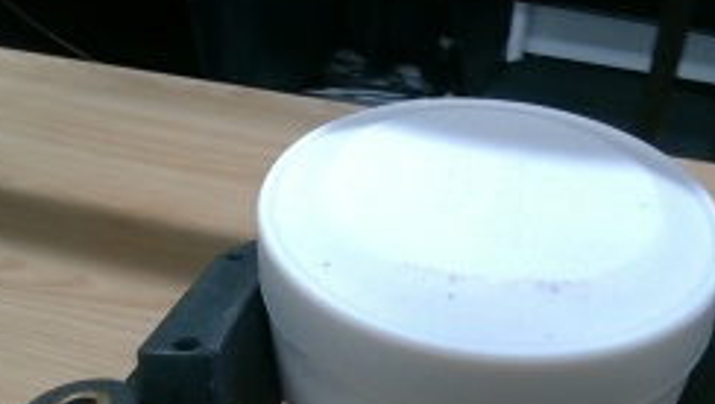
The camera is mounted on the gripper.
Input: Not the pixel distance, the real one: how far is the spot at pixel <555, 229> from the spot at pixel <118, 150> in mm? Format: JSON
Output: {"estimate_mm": 262}
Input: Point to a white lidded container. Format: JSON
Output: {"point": [493, 326]}
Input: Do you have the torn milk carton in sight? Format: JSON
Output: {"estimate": false}
